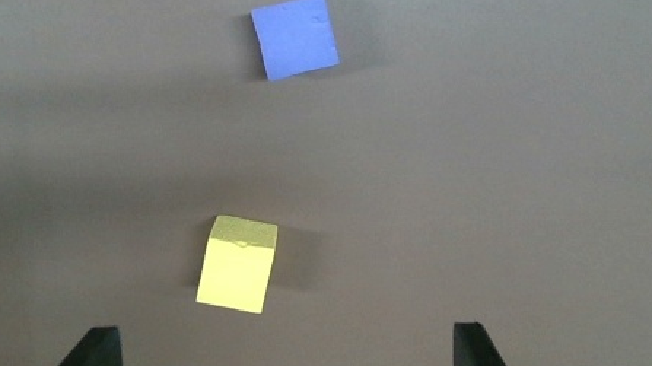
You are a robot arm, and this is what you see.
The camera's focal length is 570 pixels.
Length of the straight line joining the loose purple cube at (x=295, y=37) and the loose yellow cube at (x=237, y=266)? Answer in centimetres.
Roughly 20.4 centimetres
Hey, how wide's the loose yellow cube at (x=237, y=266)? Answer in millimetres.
Roughly 61 millimetres
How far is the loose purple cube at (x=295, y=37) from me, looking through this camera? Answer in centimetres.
Roughly 45.3 centimetres
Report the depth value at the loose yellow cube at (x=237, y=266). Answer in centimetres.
Roughly 49.1 centimetres
